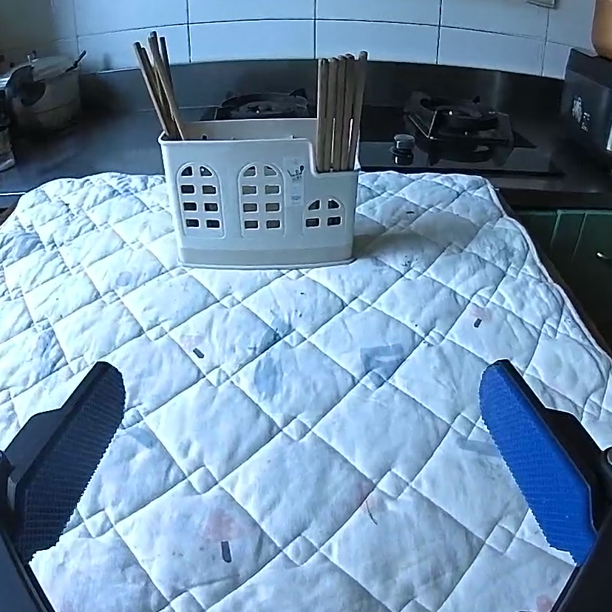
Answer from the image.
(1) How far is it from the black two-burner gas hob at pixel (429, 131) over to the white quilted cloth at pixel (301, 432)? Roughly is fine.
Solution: 29 in
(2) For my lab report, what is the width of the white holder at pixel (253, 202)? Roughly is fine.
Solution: 7 in
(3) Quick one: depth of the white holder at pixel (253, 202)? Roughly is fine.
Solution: 18 in
